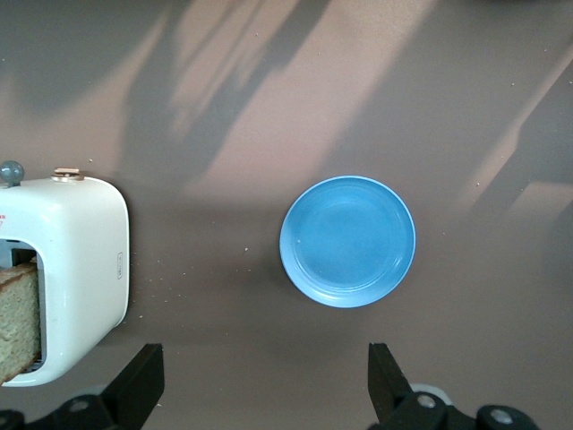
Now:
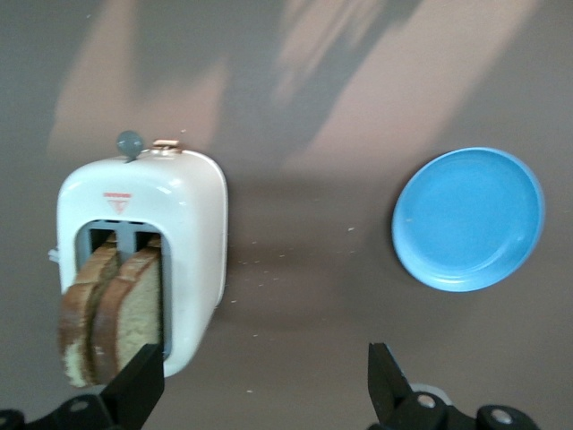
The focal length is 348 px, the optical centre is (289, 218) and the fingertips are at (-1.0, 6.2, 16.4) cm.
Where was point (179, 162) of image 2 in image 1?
[65, 188]
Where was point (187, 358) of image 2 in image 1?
[61, 368]
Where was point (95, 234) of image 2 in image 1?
out of view
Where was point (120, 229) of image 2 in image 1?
out of view
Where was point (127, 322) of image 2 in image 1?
out of view
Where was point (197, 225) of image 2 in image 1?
[72, 244]
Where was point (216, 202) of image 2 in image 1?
[105, 223]
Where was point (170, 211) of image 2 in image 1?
[43, 231]
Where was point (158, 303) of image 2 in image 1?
[33, 313]
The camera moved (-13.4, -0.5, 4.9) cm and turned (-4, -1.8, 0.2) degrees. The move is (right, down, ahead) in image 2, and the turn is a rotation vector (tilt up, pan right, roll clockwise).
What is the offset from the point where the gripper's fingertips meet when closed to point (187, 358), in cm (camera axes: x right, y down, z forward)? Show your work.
Same point in image 1: (61, 368)
Lens distortion: small
With the camera's turn undone = (61, 368) rotated by (4, 1.8, -0.2) degrees = (83, 338)
Parallax in x = 83 − 187 = -104 px
Pixels from centre = 83 − 289 = -206 px
Depth = (focal length × move right − pixels from centre × move ahead) / parallax = (348 × (-13.4) − (-206) × 4.9) / (-104) = (-4663.2 − (-1009.4)) / (-104) = -3653.8 / (-104) = 35.1 cm
Right of the camera = (x − centre x) × depth / focal length = (187 − 289) × 35.1 / 348 = -10.3 cm
Down from the camera = (y − centre y) × depth / focal length = (358 − 218) × 35.1 / 348 = 14.1 cm
Offset = (right, down, depth) − fingertips = (-10.3, 14.1, 35.1) − (-1.0, 6.2, 16.4) = (-9.3, 7.9, 18.7) cm
Between the fingers? no
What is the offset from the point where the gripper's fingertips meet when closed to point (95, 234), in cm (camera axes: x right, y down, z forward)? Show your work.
Same point in image 1: out of view, so can't triangulate
Estimated depth ≈ 32.8 cm
Right of the camera ≈ -18.5 cm
Down from the camera ≈ 1.5 cm
Offset = (right, down, depth) − fingertips = (-18.5, 1.5, 32.8) − (-1.0, 6.2, 16.4) = (-17.5, -4.7, 16.4) cm
Between the fingers? no
